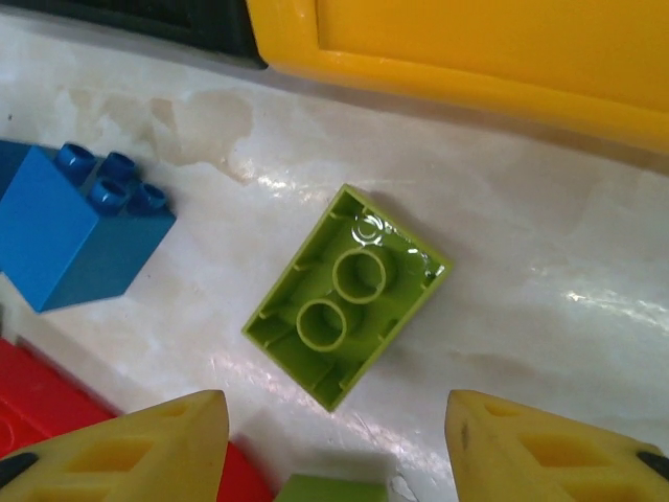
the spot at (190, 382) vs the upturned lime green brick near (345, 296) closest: the upturned lime green brick near (345, 296)
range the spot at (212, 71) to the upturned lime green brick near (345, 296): 9 cm
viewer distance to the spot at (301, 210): 13 cm
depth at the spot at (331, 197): 12 cm
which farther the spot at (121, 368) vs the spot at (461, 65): the spot at (121, 368)
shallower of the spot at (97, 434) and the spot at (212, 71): the spot at (97, 434)
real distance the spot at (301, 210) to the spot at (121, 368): 9 cm
